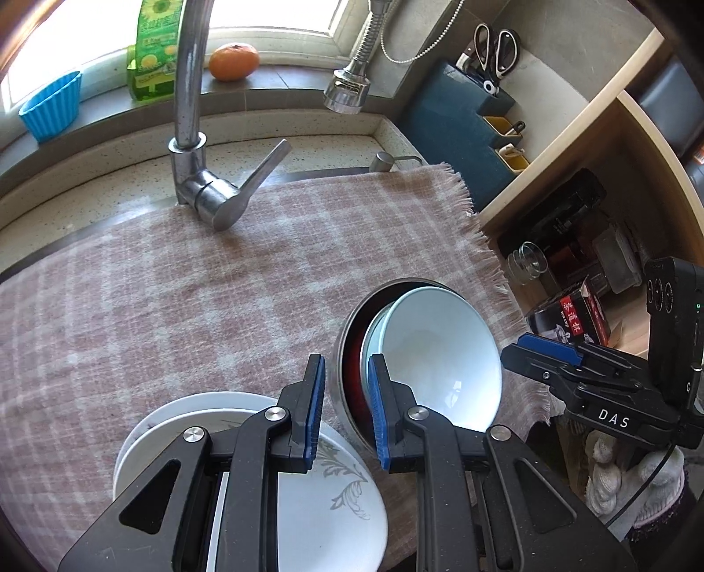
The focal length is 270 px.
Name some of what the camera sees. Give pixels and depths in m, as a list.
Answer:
- white plates [335, 506]: 0.147 m

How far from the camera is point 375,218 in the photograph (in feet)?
1.039

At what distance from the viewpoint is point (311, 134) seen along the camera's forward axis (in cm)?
40.0

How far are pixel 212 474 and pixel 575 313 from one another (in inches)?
16.60

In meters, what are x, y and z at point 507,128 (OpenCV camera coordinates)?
(0.266, -0.271, 0.329)

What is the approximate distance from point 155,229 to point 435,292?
25.7 centimetres

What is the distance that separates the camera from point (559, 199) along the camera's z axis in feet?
0.994

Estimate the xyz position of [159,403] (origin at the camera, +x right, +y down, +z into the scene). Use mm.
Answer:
(-145, 86, 159)

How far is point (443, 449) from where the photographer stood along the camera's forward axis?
0.062 meters

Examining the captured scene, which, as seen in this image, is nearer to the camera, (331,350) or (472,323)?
(472,323)

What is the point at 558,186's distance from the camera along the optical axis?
299 millimetres

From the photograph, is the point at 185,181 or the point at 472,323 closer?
the point at 472,323

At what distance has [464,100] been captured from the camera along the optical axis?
0.324 meters

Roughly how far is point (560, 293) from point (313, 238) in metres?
0.403

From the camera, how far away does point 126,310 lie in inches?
6.90

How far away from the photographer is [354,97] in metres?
0.250

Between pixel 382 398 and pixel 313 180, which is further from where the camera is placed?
pixel 313 180

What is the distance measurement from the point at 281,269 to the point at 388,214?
0.159 m
